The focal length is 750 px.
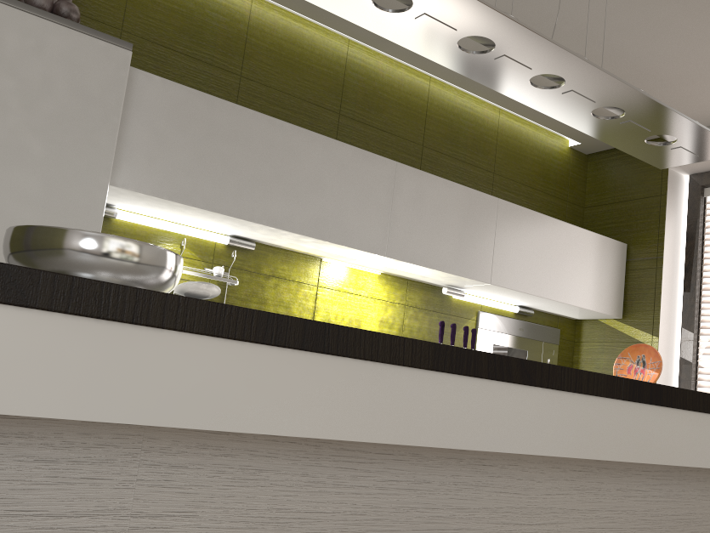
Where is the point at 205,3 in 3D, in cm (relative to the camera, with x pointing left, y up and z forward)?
(63, 111, 322)

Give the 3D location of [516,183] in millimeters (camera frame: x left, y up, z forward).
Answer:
(-917, 472, 4268)

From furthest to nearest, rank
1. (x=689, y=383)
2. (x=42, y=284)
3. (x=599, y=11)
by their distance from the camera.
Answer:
(x=689, y=383) → (x=599, y=11) → (x=42, y=284)

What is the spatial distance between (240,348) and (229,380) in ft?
0.17

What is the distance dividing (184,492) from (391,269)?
7.55 feet

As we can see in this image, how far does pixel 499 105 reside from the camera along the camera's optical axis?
4097 mm

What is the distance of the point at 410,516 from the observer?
1622 mm

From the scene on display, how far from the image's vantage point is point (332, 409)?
1285 millimetres

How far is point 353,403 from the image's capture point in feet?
4.30

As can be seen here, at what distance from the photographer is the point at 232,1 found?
330 centimetres

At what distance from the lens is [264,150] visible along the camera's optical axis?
2.95 meters

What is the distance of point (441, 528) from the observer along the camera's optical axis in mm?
1671

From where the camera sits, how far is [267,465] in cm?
143

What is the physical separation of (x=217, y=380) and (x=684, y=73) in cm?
308

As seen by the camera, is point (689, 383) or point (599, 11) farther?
point (689, 383)

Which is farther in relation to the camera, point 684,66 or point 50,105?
point 684,66

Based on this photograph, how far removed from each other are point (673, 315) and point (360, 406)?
10.8 ft

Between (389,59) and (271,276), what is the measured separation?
4.24 ft

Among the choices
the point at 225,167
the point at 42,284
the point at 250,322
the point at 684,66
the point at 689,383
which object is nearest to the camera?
the point at 42,284

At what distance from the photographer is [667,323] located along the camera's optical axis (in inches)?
160

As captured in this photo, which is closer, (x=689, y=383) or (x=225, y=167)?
(x=225, y=167)

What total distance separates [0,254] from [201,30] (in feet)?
4.61

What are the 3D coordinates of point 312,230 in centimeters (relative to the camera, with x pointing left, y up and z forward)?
(17, 14, 305)
